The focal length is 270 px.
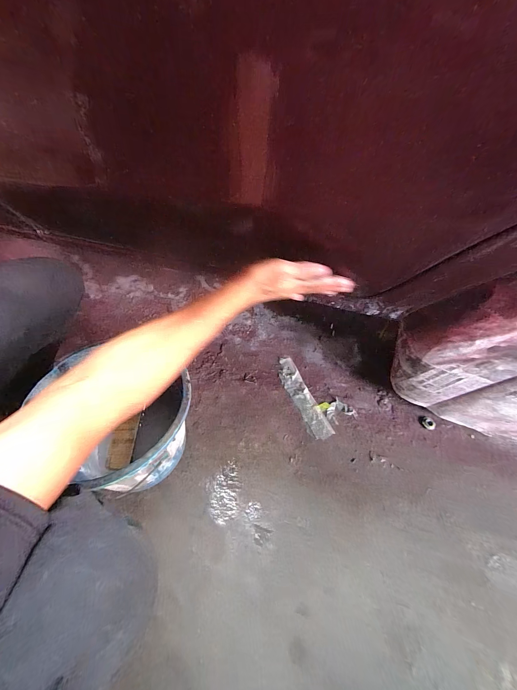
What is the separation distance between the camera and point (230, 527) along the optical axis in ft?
1.779

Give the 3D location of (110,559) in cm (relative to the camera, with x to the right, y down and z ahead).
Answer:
(-10.5, 15.3, 19.2)

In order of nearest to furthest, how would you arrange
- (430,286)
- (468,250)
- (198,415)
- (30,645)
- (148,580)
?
(30,645) → (148,580) → (468,250) → (430,286) → (198,415)

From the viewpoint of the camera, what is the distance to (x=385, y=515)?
1.861 feet

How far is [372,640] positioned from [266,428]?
1.319 feet

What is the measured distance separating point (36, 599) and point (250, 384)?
59.7 cm

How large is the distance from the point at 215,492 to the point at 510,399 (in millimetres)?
626

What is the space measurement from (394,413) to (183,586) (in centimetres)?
59.9

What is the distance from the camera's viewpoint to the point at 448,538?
543 millimetres

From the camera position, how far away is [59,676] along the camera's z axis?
16.1 cm

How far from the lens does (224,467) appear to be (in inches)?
24.28

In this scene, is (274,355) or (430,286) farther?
(274,355)

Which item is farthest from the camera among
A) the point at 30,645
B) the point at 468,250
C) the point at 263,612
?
the point at 263,612

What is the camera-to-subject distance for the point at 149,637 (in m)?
0.450

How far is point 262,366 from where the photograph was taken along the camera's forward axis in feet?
2.605

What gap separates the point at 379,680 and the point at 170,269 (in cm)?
109.0

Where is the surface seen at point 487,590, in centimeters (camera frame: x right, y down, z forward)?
(41.3, 44.3, 48.6)

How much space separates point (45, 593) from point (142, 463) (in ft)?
0.739

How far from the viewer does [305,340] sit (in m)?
0.846

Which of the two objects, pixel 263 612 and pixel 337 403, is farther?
pixel 337 403

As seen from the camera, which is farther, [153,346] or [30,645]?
[153,346]

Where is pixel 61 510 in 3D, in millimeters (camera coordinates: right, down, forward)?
(-165, 138, 225)

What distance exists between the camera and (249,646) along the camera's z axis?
0.457 m
